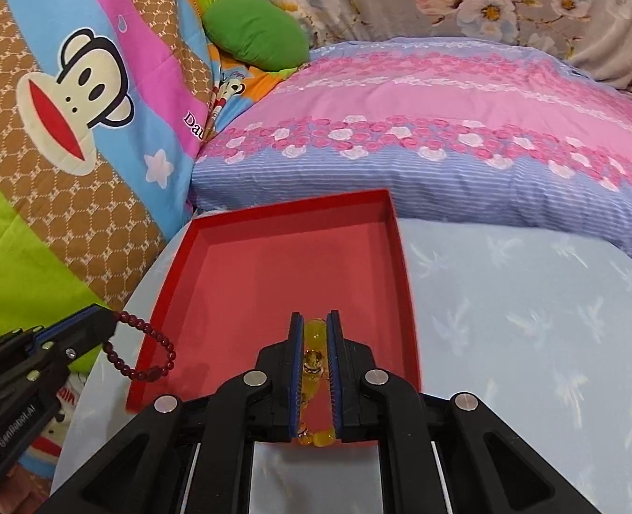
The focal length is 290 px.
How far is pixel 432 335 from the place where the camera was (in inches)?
9.05

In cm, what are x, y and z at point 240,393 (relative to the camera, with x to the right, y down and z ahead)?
(-1.9, 3.5, 6.7)

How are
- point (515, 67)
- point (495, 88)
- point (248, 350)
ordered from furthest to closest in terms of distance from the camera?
point (515, 67) > point (495, 88) > point (248, 350)

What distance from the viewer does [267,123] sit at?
500 mm

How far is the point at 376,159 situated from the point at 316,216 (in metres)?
0.113

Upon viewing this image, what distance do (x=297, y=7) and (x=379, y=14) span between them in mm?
281

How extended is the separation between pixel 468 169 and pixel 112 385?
0.504 metres

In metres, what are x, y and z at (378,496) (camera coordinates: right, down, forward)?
(0.046, 0.176, 0.155)

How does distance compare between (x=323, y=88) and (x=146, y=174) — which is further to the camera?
(x=323, y=88)

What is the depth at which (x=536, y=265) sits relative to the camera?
23.9 cm

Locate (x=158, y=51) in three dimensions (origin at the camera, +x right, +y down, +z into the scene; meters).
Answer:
(-0.288, -0.373, 0.370)

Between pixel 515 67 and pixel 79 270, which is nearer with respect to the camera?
pixel 79 270

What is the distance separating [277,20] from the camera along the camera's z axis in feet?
2.101

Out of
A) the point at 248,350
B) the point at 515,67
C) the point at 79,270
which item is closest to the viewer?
the point at 248,350

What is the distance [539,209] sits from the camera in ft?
0.912

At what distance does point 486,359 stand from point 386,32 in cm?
104.6

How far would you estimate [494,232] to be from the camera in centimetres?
28.1

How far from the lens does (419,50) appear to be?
685 millimetres

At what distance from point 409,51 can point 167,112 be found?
0.718 metres

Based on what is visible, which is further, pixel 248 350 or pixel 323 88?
pixel 323 88

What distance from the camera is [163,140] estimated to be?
1.289ft

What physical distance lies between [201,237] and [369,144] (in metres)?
0.260

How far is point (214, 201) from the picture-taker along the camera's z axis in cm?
48.0
